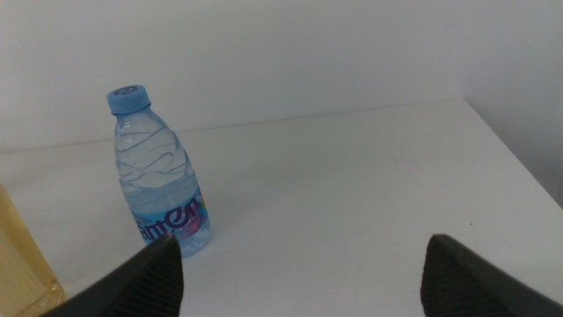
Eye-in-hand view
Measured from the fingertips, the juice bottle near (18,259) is 30.1 cm away.
